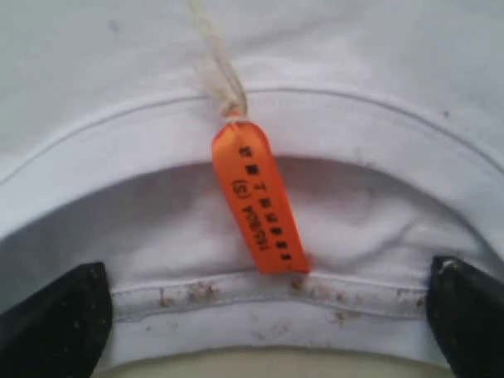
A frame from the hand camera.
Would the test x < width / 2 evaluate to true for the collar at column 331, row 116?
No.

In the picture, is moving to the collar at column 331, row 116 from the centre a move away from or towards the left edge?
Away from.

